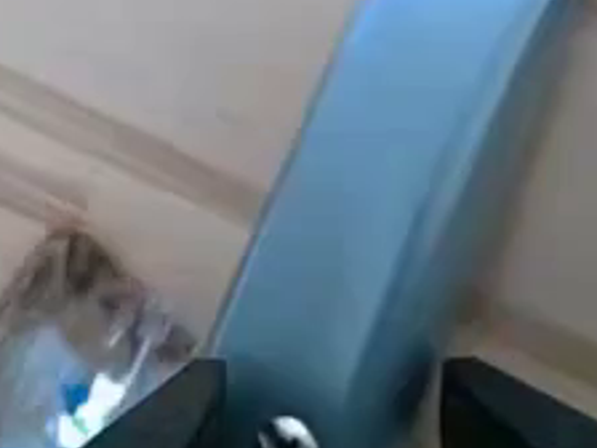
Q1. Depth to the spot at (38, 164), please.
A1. about 15.1 cm

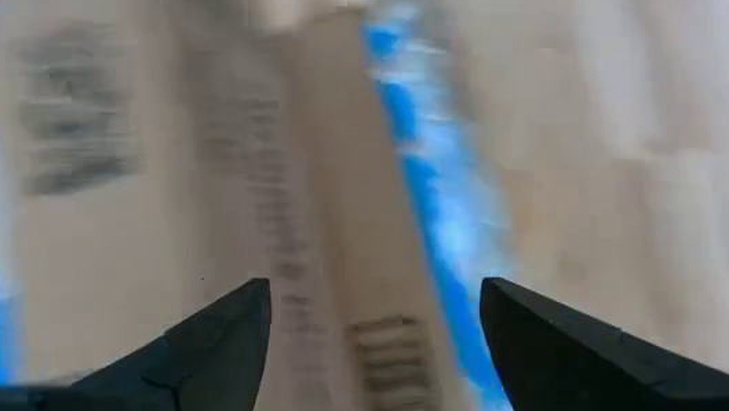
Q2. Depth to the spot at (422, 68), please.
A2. about 26.7 cm

